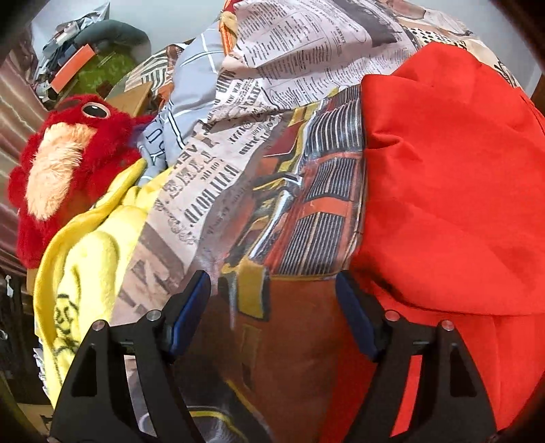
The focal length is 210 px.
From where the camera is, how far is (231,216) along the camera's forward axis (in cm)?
16.5

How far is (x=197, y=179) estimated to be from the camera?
17.3cm

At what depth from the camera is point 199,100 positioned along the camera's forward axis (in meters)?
0.20

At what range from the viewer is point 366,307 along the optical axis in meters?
0.08

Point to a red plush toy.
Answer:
[61, 163]

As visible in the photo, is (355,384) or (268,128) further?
(268,128)

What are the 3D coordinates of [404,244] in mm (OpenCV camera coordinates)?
(73, 13, 98)

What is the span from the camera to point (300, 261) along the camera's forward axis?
0.14 m

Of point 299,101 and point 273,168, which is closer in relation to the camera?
point 273,168

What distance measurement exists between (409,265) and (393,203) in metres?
0.04

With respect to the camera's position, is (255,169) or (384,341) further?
(255,169)

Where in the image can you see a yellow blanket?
[89,272]

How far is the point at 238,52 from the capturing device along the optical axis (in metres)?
0.18

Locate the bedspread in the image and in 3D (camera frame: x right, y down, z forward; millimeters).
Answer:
(272, 170), at (0, -45, 183)

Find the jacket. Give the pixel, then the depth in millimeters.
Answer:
(442, 187), 108 millimeters

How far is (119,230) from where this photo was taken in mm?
132

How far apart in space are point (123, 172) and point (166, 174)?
0.277 feet

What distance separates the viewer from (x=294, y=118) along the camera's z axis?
0.20m

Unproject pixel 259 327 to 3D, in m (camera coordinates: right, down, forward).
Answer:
(-0.008, 0.071, 0.126)

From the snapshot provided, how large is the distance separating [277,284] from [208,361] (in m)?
0.07

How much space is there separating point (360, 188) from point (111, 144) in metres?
0.30
